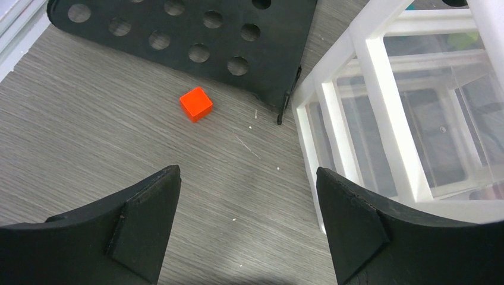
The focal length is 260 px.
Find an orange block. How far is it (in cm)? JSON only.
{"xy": [197, 104], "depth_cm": 26.0}
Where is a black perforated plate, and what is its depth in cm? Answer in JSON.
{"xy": [252, 41], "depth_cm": 30.5}
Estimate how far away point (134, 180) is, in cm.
25.5
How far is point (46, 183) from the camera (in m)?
0.24
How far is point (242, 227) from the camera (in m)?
0.27
